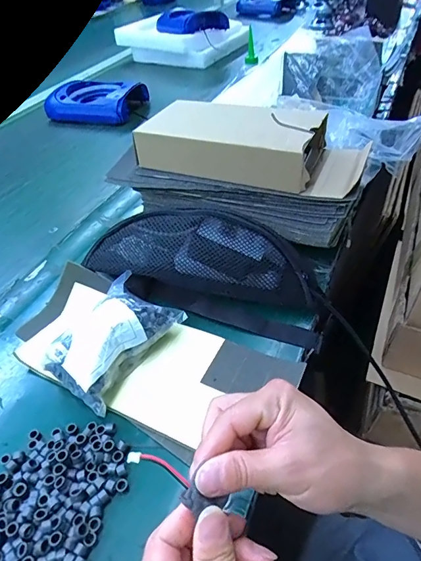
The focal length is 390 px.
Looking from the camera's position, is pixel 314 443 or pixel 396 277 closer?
pixel 314 443

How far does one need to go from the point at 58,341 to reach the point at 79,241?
23.4cm

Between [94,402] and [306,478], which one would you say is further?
[94,402]

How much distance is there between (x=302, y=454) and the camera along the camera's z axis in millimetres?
229

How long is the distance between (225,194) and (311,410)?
329 millimetres

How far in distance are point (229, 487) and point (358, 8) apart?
1532 millimetres

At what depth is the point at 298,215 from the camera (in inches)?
19.29

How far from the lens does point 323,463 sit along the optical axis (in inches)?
8.98

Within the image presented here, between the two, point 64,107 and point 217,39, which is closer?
point 64,107

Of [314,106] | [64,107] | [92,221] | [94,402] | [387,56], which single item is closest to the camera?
[94,402]

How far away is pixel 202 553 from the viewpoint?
20.9cm

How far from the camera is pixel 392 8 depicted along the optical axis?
1.349 metres

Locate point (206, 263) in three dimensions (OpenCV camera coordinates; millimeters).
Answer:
(-4, -20, 455)

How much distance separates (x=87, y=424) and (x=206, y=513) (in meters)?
0.199

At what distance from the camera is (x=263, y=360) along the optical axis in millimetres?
408

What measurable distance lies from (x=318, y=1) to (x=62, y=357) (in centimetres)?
143.3

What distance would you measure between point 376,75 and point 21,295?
699mm

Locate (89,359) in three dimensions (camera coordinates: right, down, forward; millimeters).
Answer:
(-117, 76, 376)

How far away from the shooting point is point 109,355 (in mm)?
384

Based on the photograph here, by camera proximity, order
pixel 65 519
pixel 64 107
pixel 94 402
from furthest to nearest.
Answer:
pixel 64 107, pixel 94 402, pixel 65 519

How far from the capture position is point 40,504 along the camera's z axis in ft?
1.042

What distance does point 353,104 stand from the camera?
0.746 metres

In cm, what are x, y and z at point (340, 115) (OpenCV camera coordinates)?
(19.1, -24.2, 57.0)
